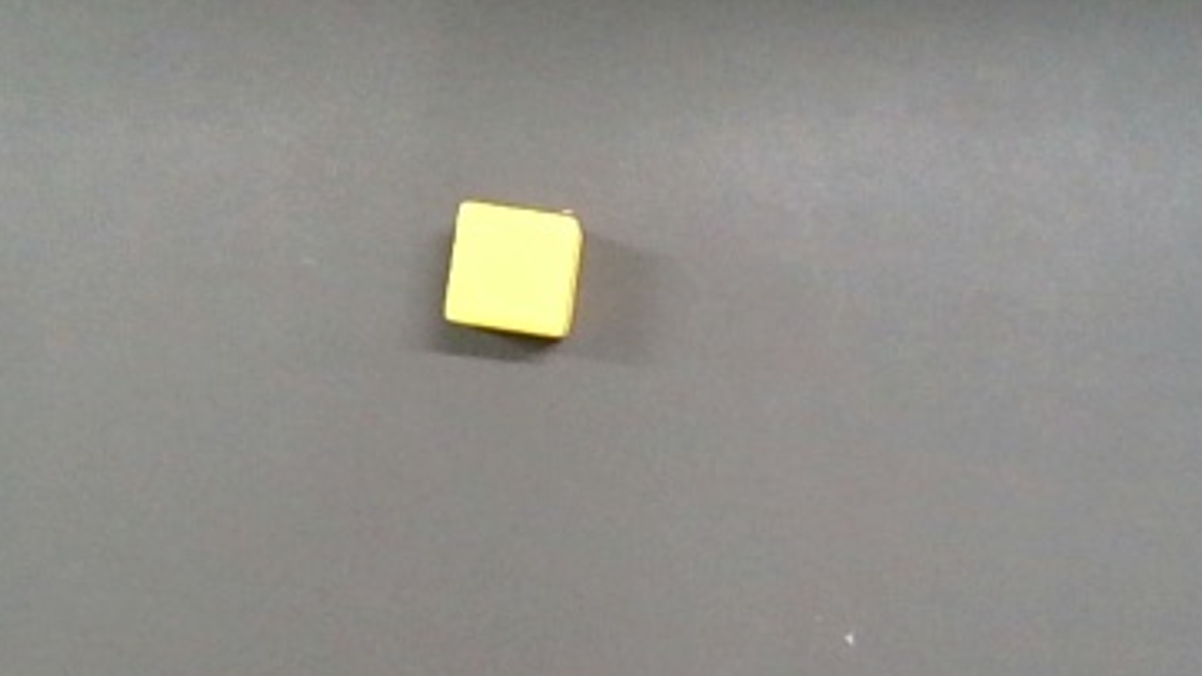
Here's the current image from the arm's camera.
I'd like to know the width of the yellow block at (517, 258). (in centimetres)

That'd be about 5 cm.

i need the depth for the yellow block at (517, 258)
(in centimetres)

Estimated at 54 cm.

